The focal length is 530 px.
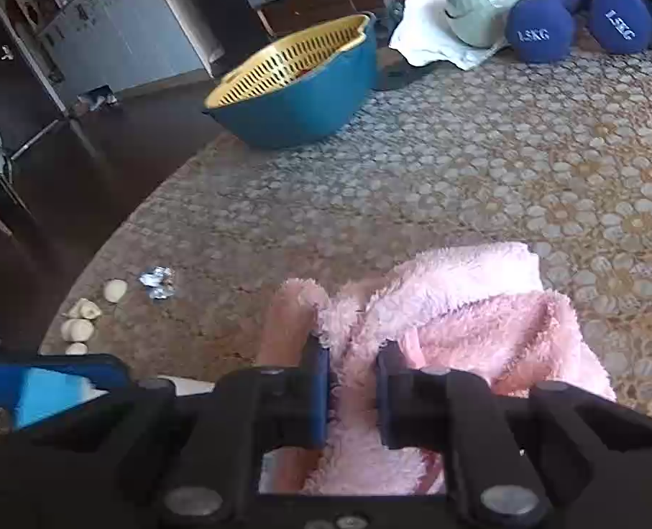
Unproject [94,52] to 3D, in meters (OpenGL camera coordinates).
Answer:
(-1.836, 1.621, -3.680)

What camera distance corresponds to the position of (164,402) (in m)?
0.082

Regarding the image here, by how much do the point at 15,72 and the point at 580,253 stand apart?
5.370 metres

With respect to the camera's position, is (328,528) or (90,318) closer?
(328,528)

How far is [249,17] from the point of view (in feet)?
7.973

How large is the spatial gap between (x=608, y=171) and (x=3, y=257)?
3006mm

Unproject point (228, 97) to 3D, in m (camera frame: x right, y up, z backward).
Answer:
(-0.105, 0.176, -0.545)

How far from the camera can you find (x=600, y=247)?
256mm

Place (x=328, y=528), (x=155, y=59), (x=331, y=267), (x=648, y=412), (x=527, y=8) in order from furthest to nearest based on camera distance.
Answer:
1. (x=155, y=59)
2. (x=527, y=8)
3. (x=331, y=267)
4. (x=648, y=412)
5. (x=328, y=528)

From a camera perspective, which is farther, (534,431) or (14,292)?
(14,292)

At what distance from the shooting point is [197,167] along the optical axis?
0.607 m

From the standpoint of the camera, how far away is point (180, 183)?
596 millimetres

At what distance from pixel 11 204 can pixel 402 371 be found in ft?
12.101

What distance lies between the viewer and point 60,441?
7.0 centimetres

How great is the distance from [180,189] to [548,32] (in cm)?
41.2

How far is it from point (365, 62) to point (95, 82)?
4292mm

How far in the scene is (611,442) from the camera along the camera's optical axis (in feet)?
0.237

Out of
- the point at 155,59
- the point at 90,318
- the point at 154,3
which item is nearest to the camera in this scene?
the point at 90,318

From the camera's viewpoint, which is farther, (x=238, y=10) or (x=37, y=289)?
(x=238, y=10)

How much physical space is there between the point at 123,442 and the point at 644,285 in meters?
0.239

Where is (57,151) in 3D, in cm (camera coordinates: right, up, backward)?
(-216.2, 86.5, -383.7)

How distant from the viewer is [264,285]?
373 millimetres

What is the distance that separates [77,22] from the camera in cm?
351.7
